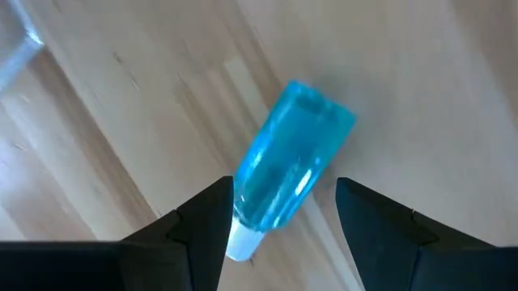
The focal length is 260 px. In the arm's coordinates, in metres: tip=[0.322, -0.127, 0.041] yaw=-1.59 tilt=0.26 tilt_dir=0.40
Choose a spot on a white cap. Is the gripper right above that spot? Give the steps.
White cap: at (243, 241)
Going straight down, the gripper lands at: (285, 186)
Offset right in the image: about -0.020 m
Offset up in the image: about -0.030 m
Image right, in the arm's axes = (cos(yaw), sin(yaw)) = (cos(-1.59), sin(-1.59)) = (-0.019, -1.000)
Image up, in the arm's axes = (-sin(yaw), cos(yaw)) = (1.000, -0.019)
Move = offset right * image right + offset up * image up = -0.020 * (-0.019, -1.000) + (-0.030) * (1.000, -0.019) = (-0.030, 0.021) m
Target = tip + move = (0.322, -0.127) + (-0.030, 0.021) = (0.292, -0.106) m
Length of the move = sqrt((-0.030)^2 + 0.021^2) = 0.037 m
Lined up (within 0.02 m)? 0.037 >= 0.02, so no
